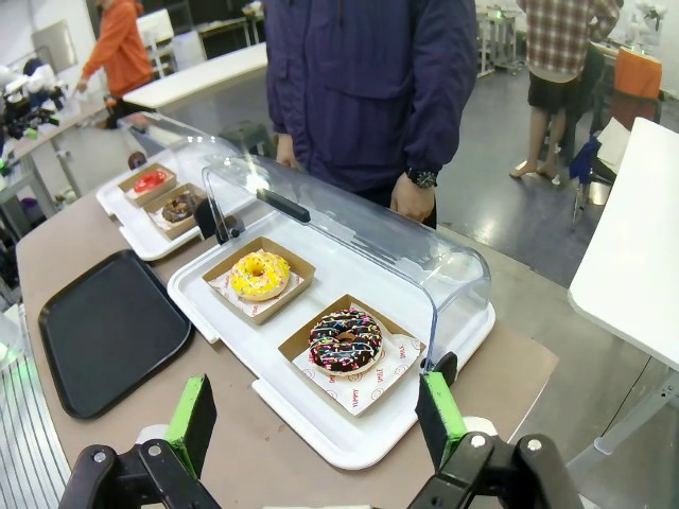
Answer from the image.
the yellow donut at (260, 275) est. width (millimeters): 95
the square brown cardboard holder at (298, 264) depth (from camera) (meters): 0.606
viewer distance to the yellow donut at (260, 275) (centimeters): 60.3
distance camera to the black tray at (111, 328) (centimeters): 57.6
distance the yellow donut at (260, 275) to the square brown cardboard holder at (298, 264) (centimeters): 6.4
